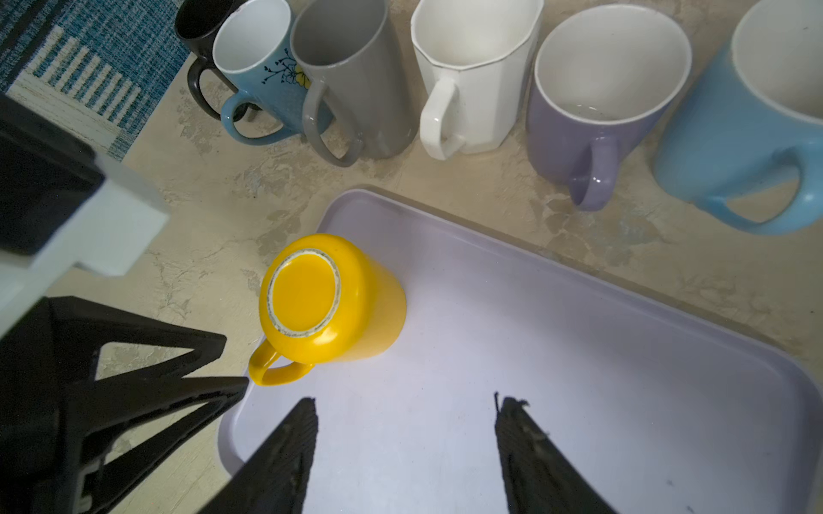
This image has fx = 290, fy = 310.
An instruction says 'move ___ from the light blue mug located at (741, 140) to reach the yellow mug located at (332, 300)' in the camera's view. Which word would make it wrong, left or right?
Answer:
right
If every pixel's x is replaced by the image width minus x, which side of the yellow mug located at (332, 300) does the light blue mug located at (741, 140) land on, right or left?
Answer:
left
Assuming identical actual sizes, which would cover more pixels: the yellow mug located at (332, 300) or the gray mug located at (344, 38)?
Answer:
the yellow mug
